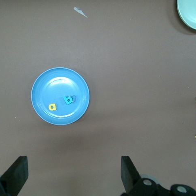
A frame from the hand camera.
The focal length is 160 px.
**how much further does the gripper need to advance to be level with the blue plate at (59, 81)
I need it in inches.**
15.5 inches more.

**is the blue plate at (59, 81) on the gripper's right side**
No

